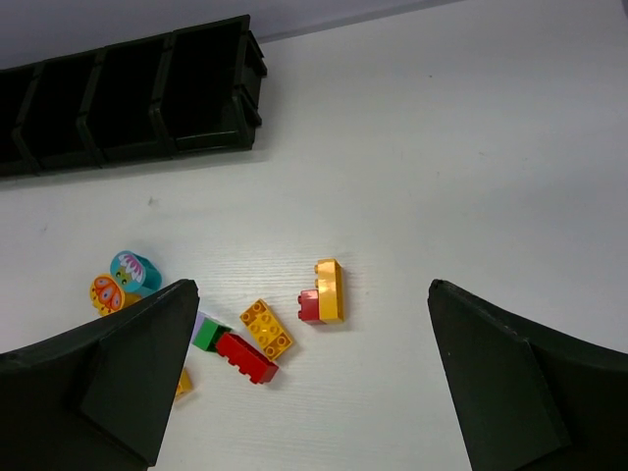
Need depth of the surface at x=123, y=411 from the camera. Answer in cm. Return JSON.
Answer: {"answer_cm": 9.4}
How far back from the lens is the surface at x=423, y=122 in cm? Return JSON.
Answer: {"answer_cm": 46.8}
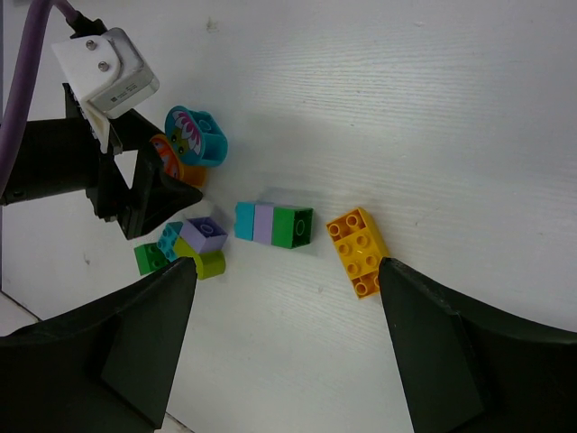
Need depth of the surface at x=533, y=80 from the camera. Answer in cm. Return JSON.
Answer: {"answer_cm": 21.5}
How far back from the lens is the surface at x=505, y=36 in cm? Return JSON.
Answer: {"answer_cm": 22.1}
